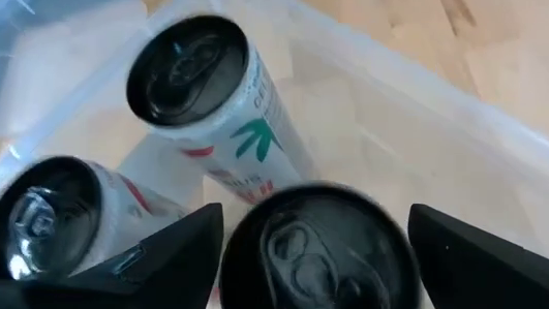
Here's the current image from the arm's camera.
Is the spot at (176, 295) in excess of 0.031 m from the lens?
Yes
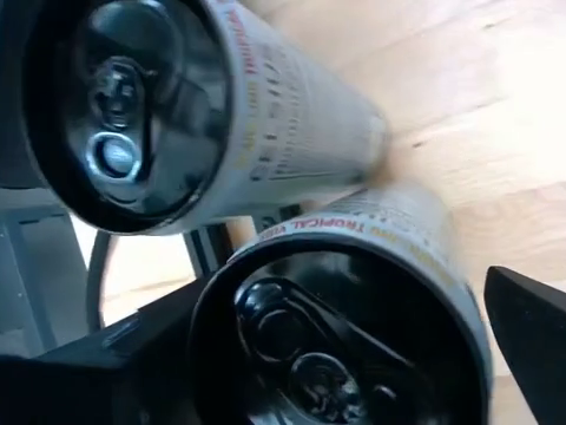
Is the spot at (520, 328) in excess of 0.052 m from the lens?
Yes
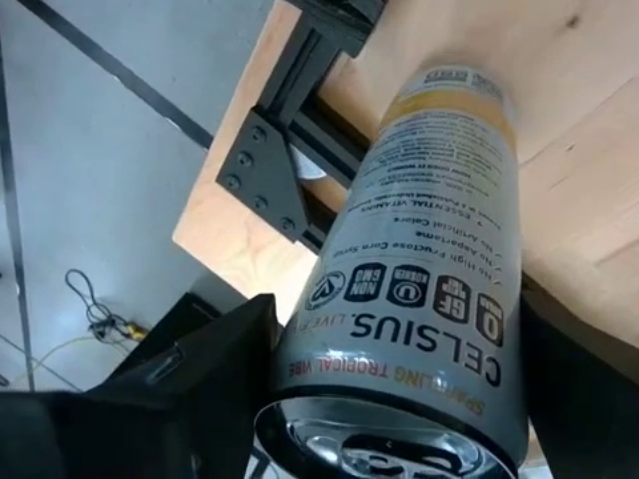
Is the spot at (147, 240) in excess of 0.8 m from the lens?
Yes
